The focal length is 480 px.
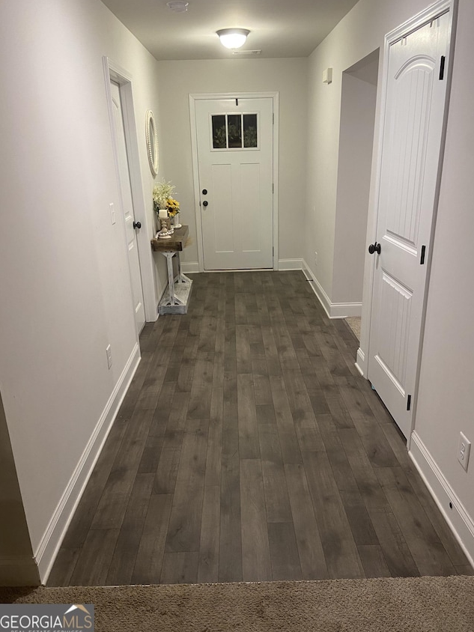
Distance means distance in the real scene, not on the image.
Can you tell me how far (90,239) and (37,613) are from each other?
175 cm

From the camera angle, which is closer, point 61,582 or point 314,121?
point 61,582

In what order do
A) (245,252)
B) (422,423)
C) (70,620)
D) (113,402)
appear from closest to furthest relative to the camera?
(70,620), (422,423), (113,402), (245,252)

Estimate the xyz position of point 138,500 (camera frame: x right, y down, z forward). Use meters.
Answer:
(-0.47, 0.88, 2.26)

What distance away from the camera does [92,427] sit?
257cm

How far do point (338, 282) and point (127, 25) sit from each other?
9.08ft

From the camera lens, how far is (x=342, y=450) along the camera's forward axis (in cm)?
259

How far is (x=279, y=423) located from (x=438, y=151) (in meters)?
1.69

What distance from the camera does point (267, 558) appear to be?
6.28ft

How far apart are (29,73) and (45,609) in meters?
2.04

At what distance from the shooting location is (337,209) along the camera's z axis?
14.0ft

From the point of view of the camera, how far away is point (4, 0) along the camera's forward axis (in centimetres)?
172

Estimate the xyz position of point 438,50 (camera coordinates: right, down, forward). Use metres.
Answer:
(0.87, -1.15, 2.06)

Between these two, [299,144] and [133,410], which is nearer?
[133,410]

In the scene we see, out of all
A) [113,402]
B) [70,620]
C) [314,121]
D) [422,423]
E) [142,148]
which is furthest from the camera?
[314,121]

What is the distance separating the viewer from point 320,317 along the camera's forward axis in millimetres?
4561

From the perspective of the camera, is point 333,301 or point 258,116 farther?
point 258,116

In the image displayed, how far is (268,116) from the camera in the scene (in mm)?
5649

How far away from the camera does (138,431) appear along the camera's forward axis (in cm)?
283

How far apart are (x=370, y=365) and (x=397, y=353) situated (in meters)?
0.54

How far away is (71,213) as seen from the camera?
2332 millimetres

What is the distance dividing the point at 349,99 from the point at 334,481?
3121 mm

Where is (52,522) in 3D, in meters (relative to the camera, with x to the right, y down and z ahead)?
(-0.76, 0.85, 1.96)
